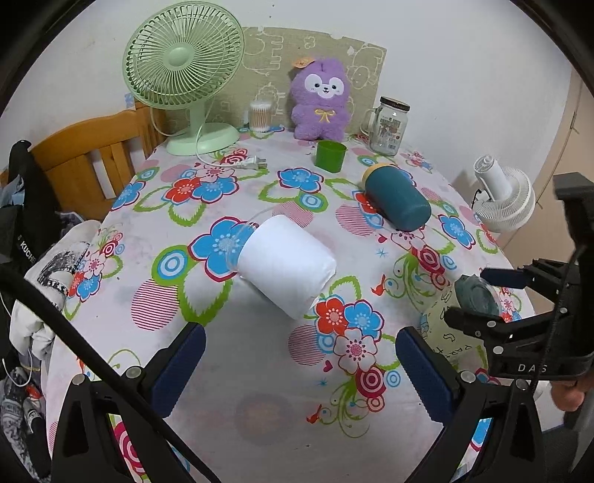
The camera is separated from the spot at pixel (333, 75) by 0.397 metres.
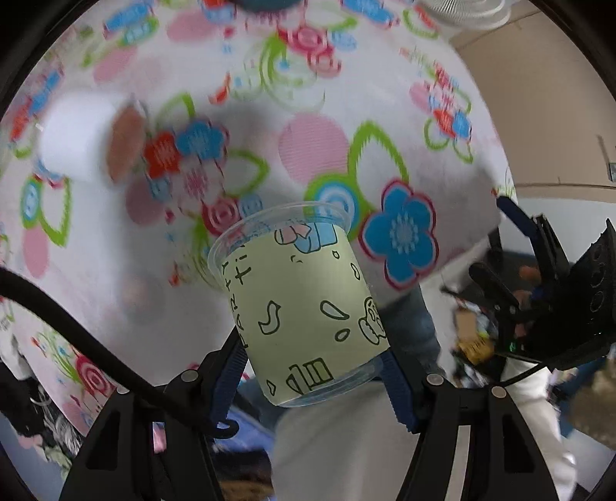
The camera is separated from the spot at pixel (354, 142) by 0.168 metres.
